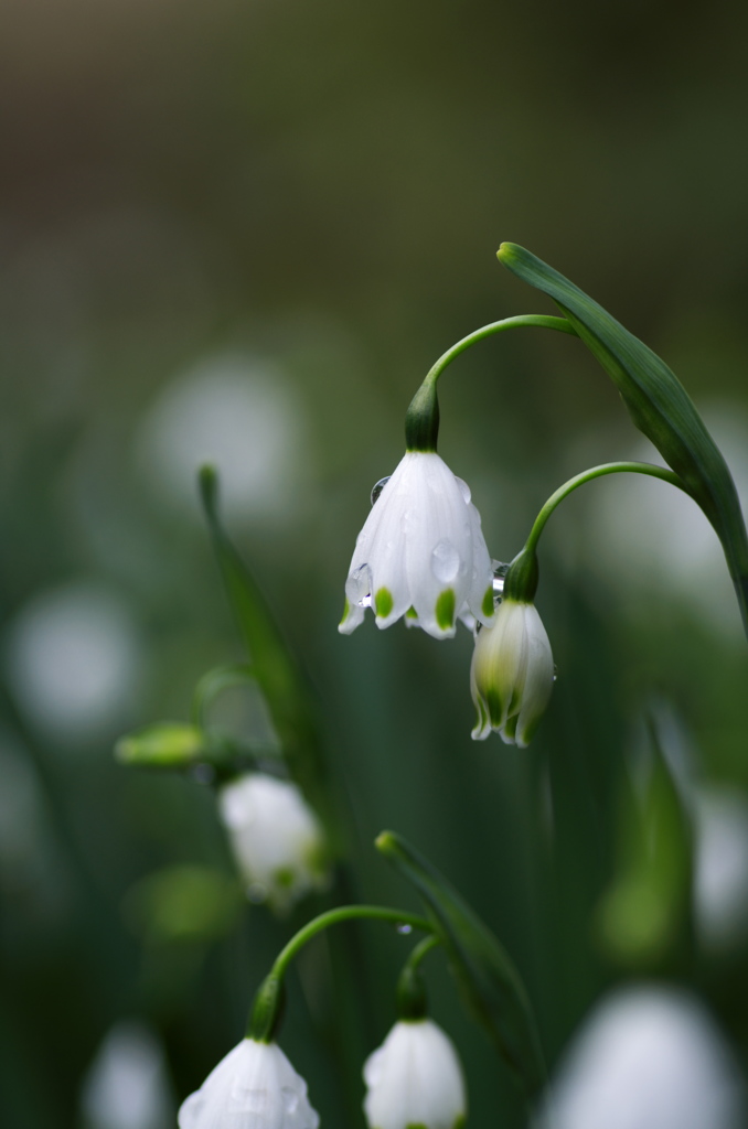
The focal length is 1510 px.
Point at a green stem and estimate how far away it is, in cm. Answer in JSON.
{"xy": [529, 559], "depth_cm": 13.8}
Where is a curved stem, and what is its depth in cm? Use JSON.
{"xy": [343, 917], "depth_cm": 14.9}
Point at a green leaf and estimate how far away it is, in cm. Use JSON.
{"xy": [270, 659], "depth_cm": 17.2}
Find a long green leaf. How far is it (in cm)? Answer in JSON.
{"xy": [476, 965], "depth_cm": 14.3}
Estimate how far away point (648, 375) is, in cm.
13.4
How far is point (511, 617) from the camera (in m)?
0.14
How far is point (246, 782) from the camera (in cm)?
18.6
